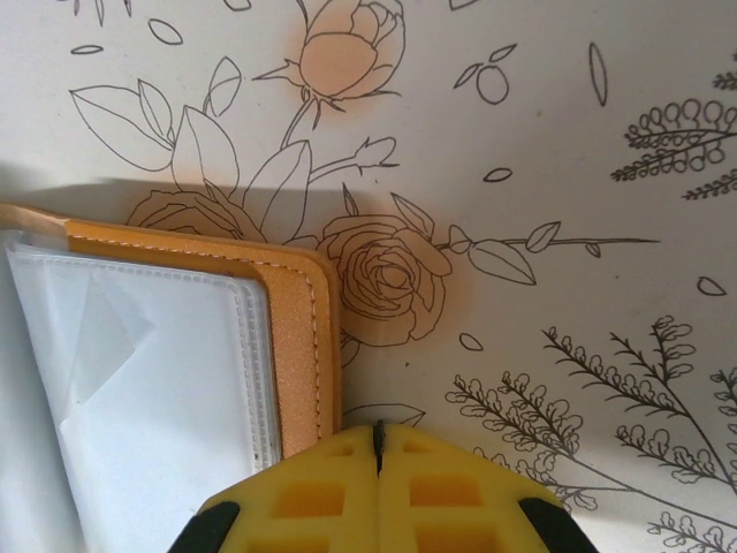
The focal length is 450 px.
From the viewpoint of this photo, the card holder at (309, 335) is 78 millimetres away.
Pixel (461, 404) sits 86 millimetres from the camera.
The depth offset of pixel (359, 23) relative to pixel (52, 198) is -30 millimetres.
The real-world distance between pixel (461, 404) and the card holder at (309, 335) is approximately 33 millimetres.
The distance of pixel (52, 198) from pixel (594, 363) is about 118 millimetres.
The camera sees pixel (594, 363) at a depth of 76 millimetres.
